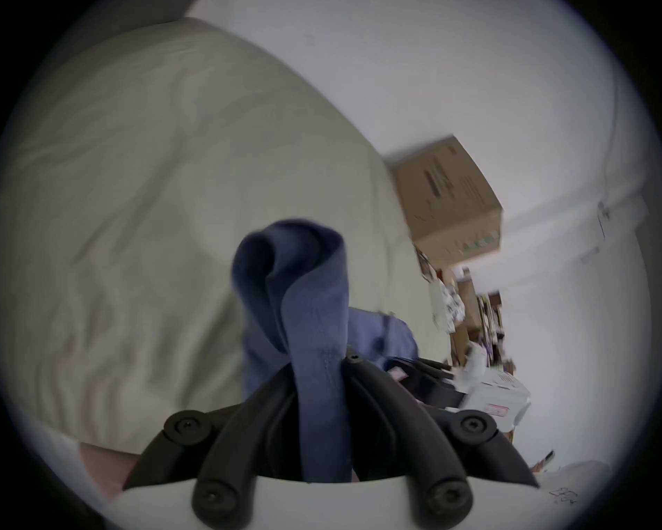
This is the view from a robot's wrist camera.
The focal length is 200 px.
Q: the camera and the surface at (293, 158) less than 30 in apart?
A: yes
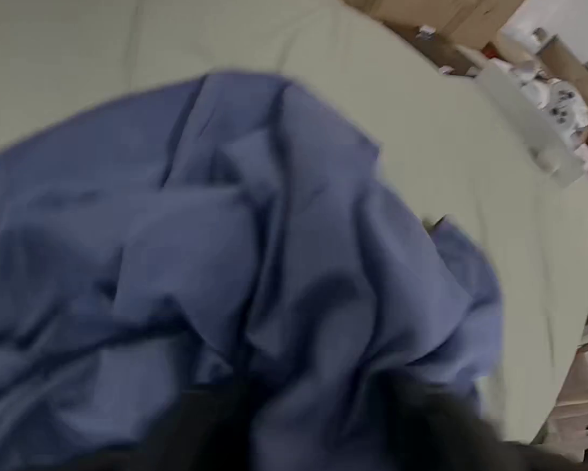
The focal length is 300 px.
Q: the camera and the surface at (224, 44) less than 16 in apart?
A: yes
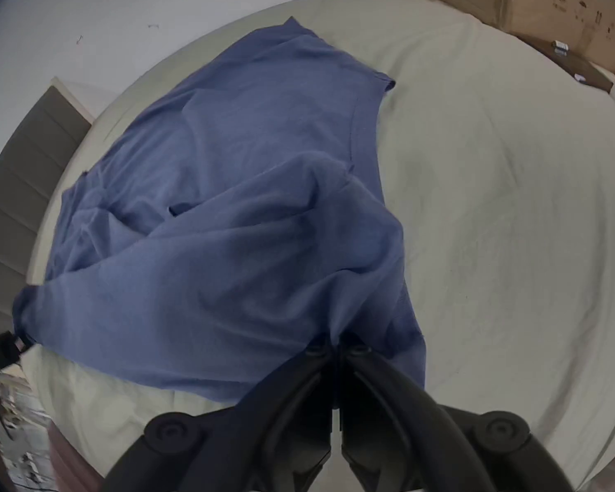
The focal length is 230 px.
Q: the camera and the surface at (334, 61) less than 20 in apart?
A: yes
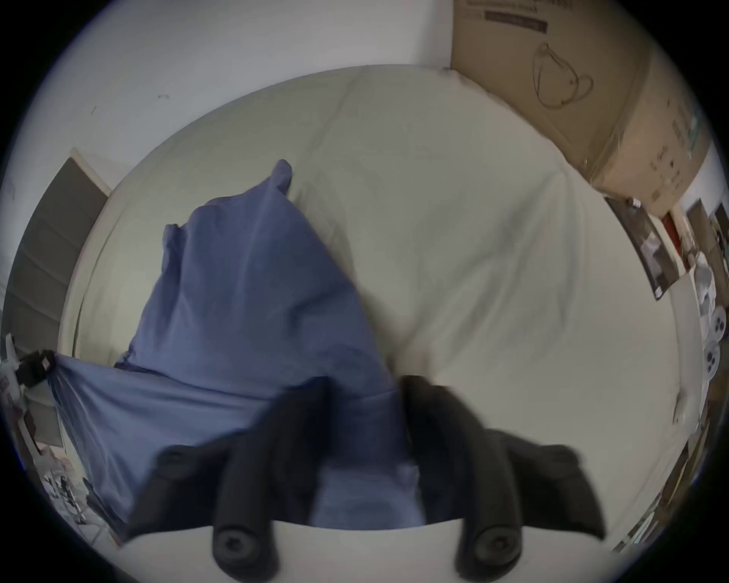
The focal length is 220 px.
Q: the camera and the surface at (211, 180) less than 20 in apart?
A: yes
